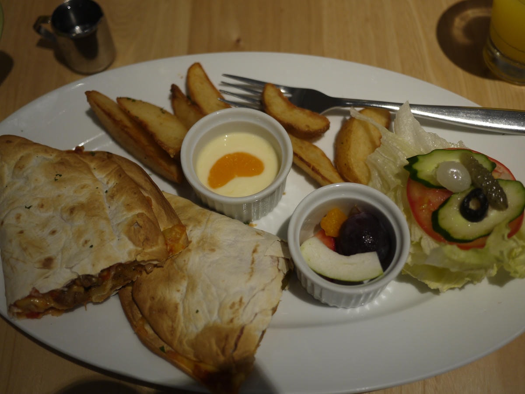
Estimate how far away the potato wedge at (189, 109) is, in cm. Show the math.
Opposite edges: (170, 85), (201, 118)
True span ~ 3.0 cm
Span in pixels = sqrt((201 - 170)**2 + (118 - 85)**2) = 45 px
Focal length ~ 610 px
Depth = focal length * true span / span in pixels = 610 * 3.0 / 45 = 40.7 cm
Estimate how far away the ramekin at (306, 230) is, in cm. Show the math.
Opposite edges: (346, 182), (346, 308)
True span ~ 7.3 cm
Span in pixels = 308 - 182 = 126 px
Depth = focal length * true span / span in pixels = 610 * 7.3 / 126 = 35.3 cm
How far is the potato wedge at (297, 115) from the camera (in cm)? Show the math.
Opposite edges: (262, 90), (328, 130)
True span ~ 5.0 cm
Span in pixels = sqrt((328 - 262)**2 + (130 - 90)**2) = 77 px
Depth = focal length * true span / span in pixels = 610 * 5.0 / 77 = 39.6 cm
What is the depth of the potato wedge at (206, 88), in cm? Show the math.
Opposite edges: (191, 65), (222, 109)
True span ~ 3.7 cm
Span in pixels = sqrt((222 - 191)**2 + (109 - 65)**2) = 54 px
Depth = focal length * true span / span in pixels = 610 * 3.7 / 54 = 41.8 cm
